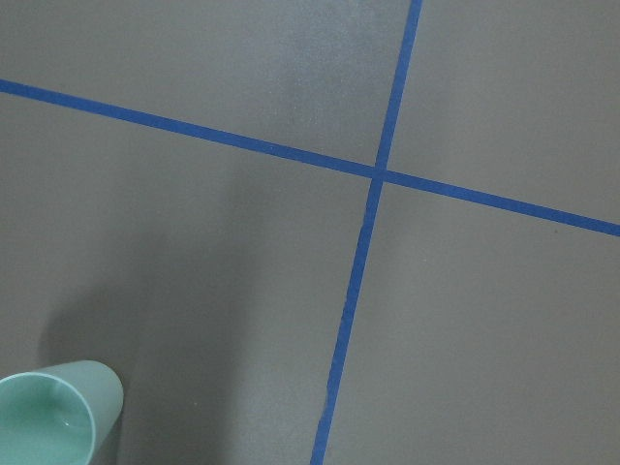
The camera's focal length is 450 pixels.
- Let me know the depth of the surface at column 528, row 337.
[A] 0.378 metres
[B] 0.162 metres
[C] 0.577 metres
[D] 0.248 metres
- A
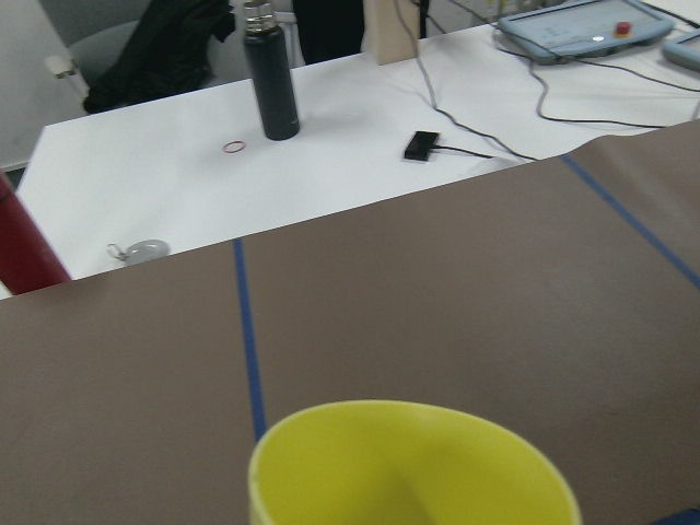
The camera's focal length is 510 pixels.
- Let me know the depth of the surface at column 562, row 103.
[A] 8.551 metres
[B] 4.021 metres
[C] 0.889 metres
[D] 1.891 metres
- C
